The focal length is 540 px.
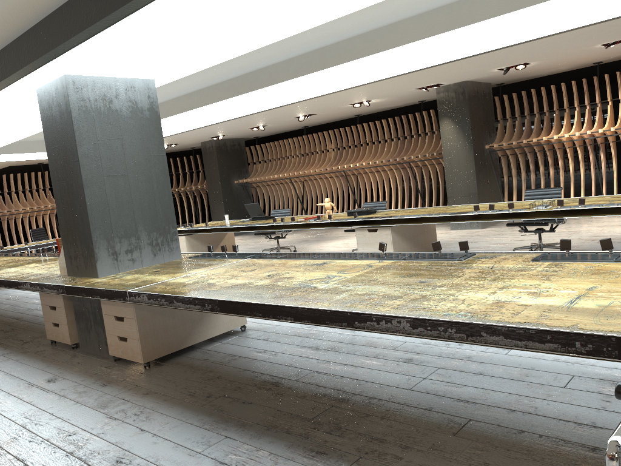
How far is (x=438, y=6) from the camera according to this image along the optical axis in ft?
16.1

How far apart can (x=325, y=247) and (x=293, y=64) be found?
482 centimetres

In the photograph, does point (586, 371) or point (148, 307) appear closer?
point (586, 371)

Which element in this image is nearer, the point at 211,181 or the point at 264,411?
the point at 264,411

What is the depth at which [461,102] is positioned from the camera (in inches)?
395

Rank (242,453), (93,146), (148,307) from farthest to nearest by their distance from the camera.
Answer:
(93,146), (148,307), (242,453)

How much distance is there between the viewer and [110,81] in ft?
16.2

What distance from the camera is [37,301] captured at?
848 cm

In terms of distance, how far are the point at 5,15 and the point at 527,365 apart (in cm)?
426

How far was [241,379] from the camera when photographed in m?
3.91

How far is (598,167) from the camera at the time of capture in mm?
16030

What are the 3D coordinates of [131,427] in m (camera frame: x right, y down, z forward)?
(-1.11, 1.26, 3.33)

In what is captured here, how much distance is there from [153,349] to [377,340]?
185cm

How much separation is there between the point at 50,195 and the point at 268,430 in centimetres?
1424

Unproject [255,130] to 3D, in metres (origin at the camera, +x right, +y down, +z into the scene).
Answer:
(-1.39, -2.34, 13.47)

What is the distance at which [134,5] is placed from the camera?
3.20 metres

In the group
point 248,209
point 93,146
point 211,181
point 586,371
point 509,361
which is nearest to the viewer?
point 586,371

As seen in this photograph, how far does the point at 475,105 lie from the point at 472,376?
305 inches

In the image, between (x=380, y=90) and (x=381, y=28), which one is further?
(x=380, y=90)

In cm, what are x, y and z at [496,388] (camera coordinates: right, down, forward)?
(111, 98, 321)

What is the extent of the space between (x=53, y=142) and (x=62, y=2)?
169cm

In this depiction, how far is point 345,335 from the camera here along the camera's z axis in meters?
4.64

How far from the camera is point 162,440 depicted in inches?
122
